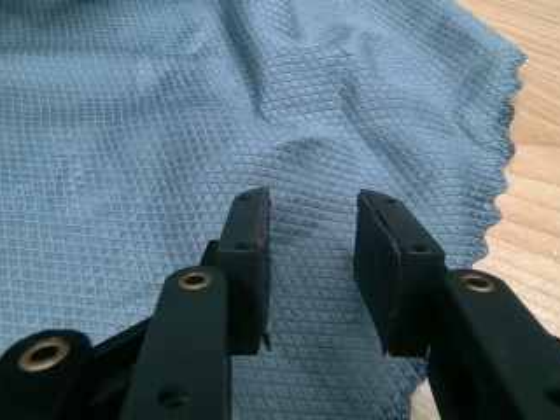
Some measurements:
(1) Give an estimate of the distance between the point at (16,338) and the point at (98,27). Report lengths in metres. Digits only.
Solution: 0.122
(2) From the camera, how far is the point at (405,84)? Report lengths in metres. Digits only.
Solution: 0.144
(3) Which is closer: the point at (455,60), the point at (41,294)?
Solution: point at (41,294)
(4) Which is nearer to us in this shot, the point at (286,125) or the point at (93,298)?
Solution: point at (93,298)
